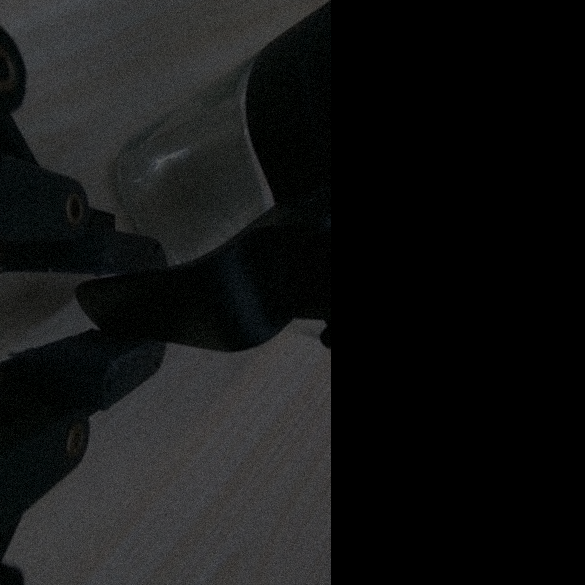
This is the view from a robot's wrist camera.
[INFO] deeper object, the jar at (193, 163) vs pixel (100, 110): the jar at (193, 163)
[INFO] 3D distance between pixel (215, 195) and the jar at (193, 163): 0.6 in
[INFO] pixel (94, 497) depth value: 5.4 in
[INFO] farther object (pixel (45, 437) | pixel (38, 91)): pixel (38, 91)
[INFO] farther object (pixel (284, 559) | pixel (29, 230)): pixel (284, 559)
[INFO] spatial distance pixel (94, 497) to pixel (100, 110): 5.2 in
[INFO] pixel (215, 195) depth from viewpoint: 6.0 in
